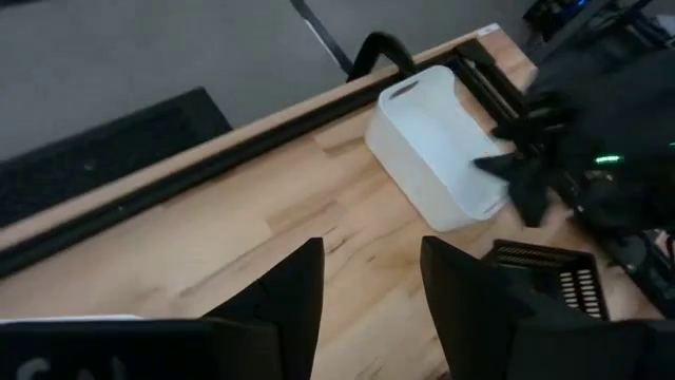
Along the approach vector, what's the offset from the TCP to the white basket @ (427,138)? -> About 41.3 centimeters.
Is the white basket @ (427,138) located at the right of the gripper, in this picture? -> yes
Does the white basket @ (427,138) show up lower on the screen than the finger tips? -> No.
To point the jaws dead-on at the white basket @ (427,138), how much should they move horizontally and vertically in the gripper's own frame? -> 11.8 centimeters right; 4.2 centimeters down.
